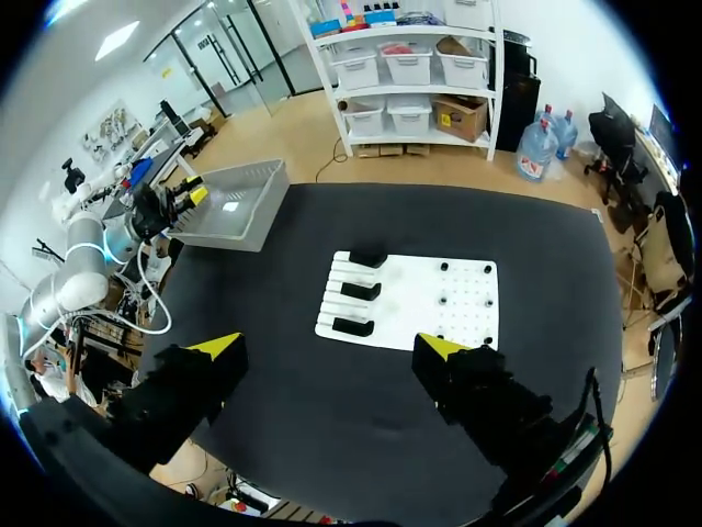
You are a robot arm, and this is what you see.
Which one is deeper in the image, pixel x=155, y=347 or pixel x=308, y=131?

Pixel x=308, y=131.

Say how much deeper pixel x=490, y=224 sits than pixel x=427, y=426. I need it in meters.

0.126 m.

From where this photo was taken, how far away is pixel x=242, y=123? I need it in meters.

2.987 m.

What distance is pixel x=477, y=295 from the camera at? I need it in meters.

0.320 m.

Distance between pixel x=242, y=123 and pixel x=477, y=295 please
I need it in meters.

3.816 m.

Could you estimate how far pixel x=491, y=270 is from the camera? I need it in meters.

0.331 m.

